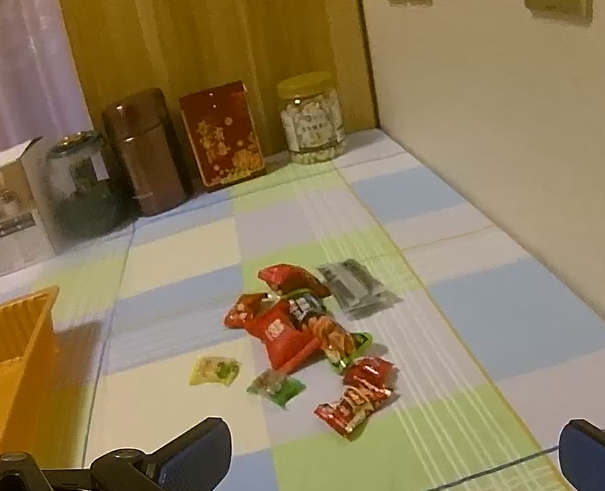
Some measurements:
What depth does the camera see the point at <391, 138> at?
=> It's 89.8 cm away.
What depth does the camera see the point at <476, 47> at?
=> It's 49.2 cm away.
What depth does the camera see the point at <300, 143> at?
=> It's 83.7 cm away.
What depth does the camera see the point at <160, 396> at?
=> It's 44.0 cm away.
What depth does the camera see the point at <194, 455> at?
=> It's 10.5 cm away.
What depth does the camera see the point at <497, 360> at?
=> It's 37.4 cm away.
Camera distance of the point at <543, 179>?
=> Somewhere near 43.5 cm.
